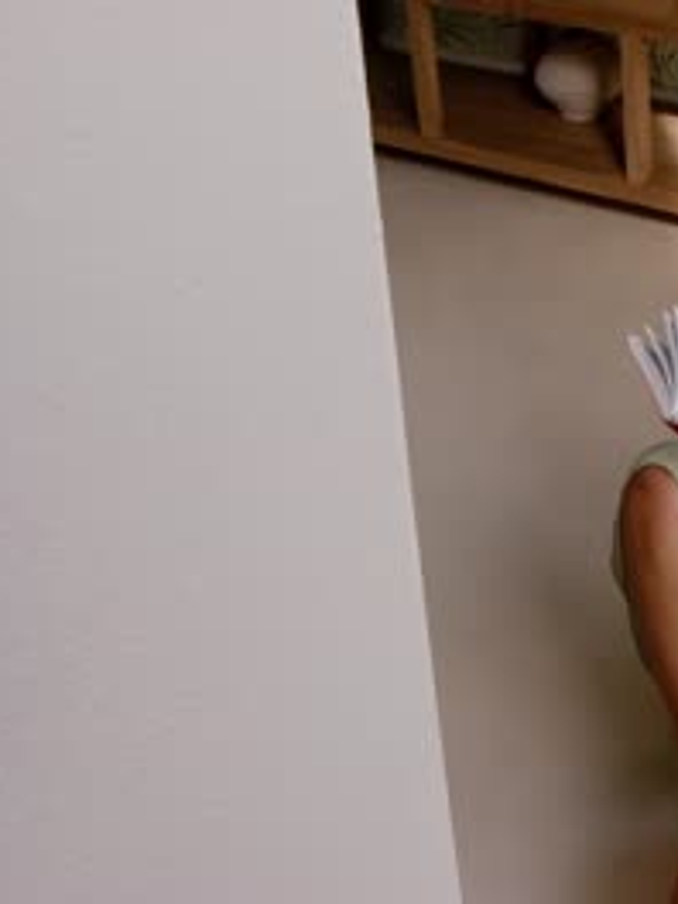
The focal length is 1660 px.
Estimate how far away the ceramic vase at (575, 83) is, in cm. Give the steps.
Endpoints: (575, 32), (575, 123)
Real span ≈ 20.0 cm
Span in the image = 123 - 32 = 91 px
Distance = focal length * real span / span in the image = 1660 * 20.0 / 91 = 364.8 cm
